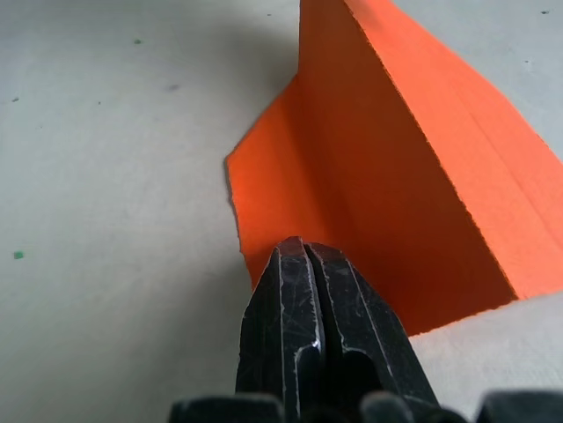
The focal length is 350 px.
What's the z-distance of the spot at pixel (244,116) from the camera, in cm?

Looks like 13.8 cm.

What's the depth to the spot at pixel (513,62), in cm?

It's 15.4 cm away.

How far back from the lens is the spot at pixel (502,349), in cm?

About 9.8 cm.

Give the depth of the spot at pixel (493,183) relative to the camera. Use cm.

7.3 cm.

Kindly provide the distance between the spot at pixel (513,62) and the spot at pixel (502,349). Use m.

About 0.127 m.

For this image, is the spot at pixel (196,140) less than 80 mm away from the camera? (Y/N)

N.

